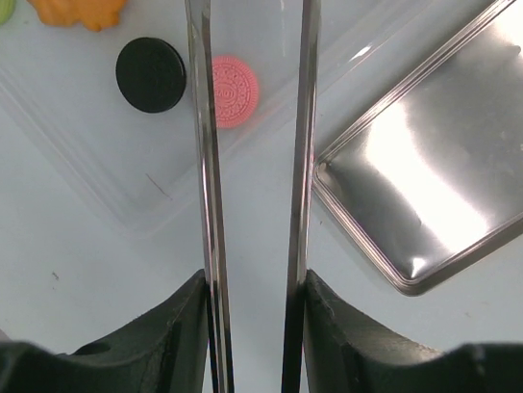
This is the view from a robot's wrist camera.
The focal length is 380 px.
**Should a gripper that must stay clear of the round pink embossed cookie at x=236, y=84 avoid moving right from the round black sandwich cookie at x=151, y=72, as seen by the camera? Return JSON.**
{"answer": "yes"}

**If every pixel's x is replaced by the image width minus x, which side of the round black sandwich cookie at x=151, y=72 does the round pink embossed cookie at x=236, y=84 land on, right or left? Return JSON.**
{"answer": "left"}

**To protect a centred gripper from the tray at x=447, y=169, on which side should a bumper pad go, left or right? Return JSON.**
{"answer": "right"}

